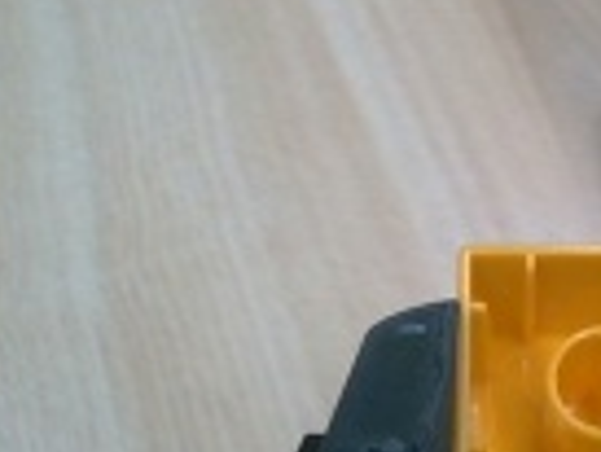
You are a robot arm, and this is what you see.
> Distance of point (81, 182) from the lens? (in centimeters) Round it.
about 21 cm
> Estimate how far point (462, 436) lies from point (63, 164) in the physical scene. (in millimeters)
about 139 mm
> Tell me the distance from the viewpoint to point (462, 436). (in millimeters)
about 90 mm
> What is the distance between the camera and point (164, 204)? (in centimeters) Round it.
about 20 cm
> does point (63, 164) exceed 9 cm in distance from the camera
yes
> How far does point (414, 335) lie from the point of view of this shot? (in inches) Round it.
about 4 in
